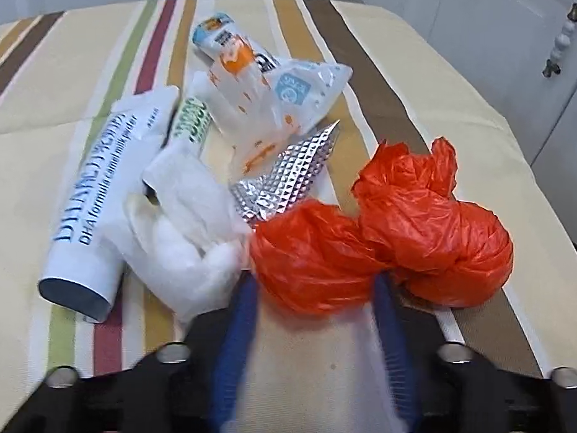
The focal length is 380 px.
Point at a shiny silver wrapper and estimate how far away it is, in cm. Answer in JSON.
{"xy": [272, 193], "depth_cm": 15.2}
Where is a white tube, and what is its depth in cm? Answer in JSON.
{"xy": [83, 272], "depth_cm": 10.1}
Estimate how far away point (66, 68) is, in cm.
23.0
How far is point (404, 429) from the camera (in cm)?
10.8
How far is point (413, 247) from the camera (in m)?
0.112
